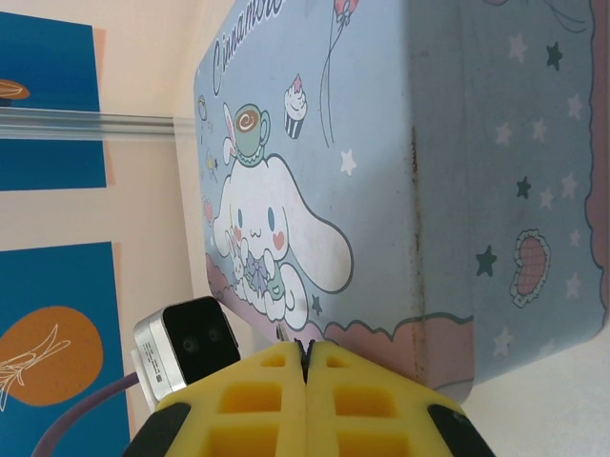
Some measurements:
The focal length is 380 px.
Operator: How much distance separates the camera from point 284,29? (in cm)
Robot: 10.0 cm
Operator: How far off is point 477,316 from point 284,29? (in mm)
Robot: 86 mm
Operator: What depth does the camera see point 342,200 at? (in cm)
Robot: 8.4 cm
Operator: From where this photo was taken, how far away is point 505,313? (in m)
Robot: 0.081 m
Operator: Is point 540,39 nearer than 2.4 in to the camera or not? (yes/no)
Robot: no
